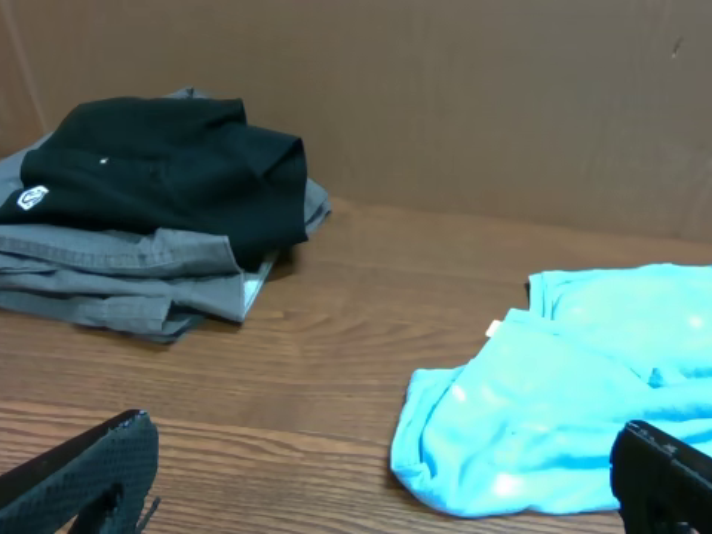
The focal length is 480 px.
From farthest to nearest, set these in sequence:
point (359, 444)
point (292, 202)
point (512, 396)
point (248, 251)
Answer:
point (292, 202), point (248, 251), point (512, 396), point (359, 444)

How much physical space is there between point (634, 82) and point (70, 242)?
0.56 metres

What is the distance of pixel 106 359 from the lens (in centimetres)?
34.1

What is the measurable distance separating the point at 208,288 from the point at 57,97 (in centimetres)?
38.4

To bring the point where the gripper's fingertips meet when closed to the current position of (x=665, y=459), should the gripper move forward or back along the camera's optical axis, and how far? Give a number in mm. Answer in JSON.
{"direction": "back", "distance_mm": 20}

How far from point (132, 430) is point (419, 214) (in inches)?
20.58

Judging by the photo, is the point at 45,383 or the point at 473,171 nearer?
the point at 45,383

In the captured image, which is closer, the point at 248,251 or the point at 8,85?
the point at 248,251

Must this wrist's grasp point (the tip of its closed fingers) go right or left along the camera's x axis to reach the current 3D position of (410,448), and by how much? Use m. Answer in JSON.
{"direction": "right", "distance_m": 0.027}

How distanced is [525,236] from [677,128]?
21.0cm

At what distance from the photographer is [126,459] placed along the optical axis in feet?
0.29

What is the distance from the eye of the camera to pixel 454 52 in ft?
1.66

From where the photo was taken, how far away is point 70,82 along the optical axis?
0.57 meters

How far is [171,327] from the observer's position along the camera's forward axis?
1.160 ft

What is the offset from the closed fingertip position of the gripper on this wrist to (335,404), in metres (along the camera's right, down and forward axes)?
(-0.018, 0.056, 0.223)

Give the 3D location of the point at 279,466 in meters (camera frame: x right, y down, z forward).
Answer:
(-0.043, 0.113, 0.276)

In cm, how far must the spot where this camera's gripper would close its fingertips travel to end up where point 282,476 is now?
20.0

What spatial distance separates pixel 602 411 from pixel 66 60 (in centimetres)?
64.2

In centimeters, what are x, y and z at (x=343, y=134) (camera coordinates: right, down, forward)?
(-1.4, -15.6, 56.8)

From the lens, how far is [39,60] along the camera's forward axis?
1.850 ft

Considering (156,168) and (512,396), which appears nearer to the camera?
(512,396)

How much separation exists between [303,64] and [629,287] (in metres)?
0.41

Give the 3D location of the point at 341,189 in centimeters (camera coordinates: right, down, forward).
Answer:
(-1.6, -9.7, 60.5)

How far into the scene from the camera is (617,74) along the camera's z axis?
501 mm

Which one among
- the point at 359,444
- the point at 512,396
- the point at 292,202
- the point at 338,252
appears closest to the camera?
the point at 359,444

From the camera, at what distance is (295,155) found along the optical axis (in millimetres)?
475

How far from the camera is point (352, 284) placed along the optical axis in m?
0.44
